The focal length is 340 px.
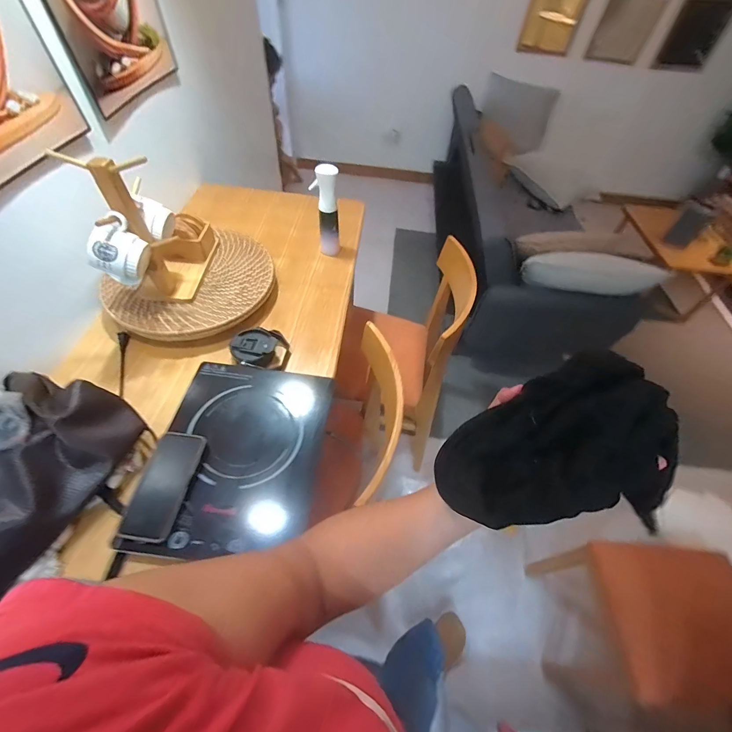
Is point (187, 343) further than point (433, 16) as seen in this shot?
No

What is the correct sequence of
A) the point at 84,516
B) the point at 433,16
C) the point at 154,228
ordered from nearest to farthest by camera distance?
the point at 84,516, the point at 154,228, the point at 433,16

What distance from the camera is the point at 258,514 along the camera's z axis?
1.823 ft

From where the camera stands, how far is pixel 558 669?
1.043 meters

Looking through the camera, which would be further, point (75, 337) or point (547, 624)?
point (547, 624)

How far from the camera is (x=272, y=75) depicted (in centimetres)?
186.3

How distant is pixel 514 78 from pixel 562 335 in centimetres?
167.0

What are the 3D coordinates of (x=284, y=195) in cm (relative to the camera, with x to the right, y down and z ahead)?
(-26.3, -55.1, 110.5)

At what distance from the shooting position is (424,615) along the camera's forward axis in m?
1.052

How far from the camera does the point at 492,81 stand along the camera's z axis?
213.8 centimetres

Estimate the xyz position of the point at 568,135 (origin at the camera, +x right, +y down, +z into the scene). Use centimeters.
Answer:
(130.6, -148.8, 220.2)

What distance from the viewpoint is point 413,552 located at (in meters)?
0.323

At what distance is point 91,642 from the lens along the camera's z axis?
0.145m

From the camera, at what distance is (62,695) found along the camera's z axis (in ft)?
0.417

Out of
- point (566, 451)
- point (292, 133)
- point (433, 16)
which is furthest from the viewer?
point (292, 133)

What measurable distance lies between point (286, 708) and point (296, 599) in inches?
3.23

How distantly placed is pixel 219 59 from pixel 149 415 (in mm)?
1316

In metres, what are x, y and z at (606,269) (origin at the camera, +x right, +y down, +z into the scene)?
(0.842, -0.340, 1.194)

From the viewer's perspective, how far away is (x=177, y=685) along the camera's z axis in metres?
0.152

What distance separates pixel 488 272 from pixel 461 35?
1.755 meters

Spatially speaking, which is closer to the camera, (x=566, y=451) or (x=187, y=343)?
(x=566, y=451)

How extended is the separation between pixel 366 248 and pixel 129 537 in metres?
1.762

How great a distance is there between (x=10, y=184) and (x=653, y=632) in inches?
60.75
